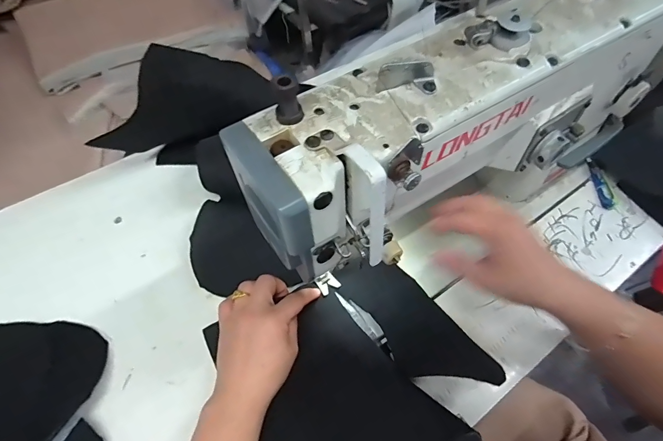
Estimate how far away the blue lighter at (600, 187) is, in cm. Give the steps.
Edges: (590, 160), (610, 209)
Physical size: about 7.3 cm
Size in the image = sqrt((610 - 590)^2 + (209 - 160)^2) = 53 px
Focal length: about 370 px
Distance from the camera = focal length * physical size / size in the image = 370 * 7.3 / 53 = 51.0 cm
